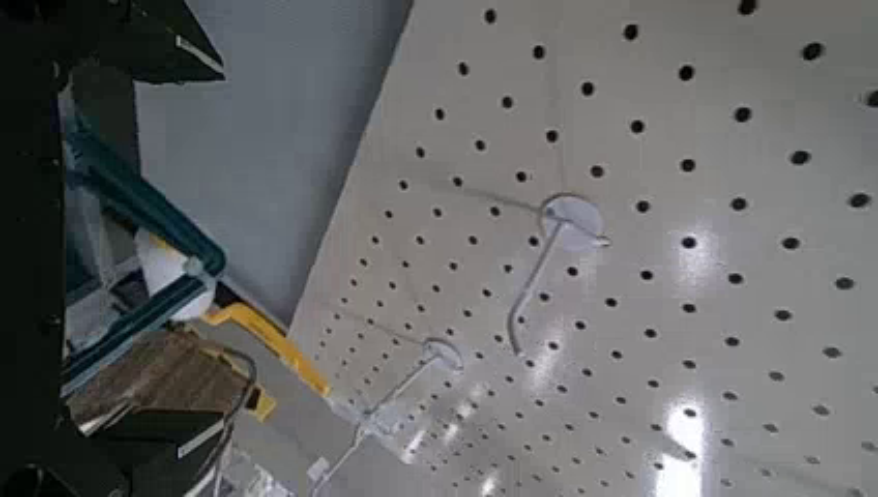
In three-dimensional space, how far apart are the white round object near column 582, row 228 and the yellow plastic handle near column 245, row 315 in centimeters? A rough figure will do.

Approximately 23 centimetres.

